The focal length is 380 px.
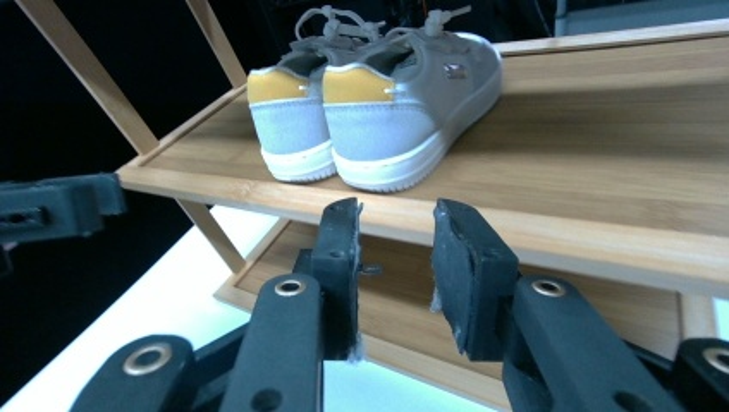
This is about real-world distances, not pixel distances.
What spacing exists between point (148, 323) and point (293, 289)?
1.559 feet

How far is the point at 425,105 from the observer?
191 millimetres

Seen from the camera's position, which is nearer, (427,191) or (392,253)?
(427,191)

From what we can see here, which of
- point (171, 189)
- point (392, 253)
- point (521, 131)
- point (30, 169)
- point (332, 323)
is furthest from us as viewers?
point (30, 169)

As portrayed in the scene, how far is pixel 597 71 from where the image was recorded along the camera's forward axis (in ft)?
0.808

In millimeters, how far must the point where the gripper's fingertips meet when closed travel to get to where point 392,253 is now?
315

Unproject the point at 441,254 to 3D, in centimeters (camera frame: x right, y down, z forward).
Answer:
(2.1, 1.3, 10.1)

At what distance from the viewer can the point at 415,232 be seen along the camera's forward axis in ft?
0.583

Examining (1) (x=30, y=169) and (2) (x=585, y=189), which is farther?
(1) (x=30, y=169)

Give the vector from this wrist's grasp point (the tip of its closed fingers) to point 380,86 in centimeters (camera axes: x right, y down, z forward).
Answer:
(-0.1, -6.3, 6.6)

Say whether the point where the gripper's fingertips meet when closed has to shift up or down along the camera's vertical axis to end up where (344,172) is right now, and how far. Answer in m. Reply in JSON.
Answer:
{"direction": "up", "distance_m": 0.025}

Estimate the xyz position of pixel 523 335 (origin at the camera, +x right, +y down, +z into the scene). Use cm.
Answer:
(3.0, 2.5, 7.1)

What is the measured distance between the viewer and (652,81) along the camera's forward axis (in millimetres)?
218

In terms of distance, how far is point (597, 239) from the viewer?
0.465 feet

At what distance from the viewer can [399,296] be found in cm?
37.6

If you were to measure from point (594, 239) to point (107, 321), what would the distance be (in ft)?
1.821

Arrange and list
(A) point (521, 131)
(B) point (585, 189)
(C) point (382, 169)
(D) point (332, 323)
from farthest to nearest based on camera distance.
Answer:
(A) point (521, 131) > (C) point (382, 169) > (B) point (585, 189) > (D) point (332, 323)

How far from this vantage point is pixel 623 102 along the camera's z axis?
21.2 cm

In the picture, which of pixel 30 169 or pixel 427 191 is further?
pixel 30 169

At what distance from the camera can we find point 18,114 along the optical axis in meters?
0.973

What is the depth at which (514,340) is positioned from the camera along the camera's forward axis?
0.241 feet

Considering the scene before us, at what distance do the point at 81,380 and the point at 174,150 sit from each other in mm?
294

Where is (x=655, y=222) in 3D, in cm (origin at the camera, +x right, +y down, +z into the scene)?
(11.3, 0.7, 14.4)

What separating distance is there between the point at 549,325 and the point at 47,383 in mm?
568

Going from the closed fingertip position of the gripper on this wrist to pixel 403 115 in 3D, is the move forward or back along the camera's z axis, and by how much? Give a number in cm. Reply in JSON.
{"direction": "forward", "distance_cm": 7.2}

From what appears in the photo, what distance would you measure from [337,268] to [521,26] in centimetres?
221.7

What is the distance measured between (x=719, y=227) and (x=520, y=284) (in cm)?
11.6
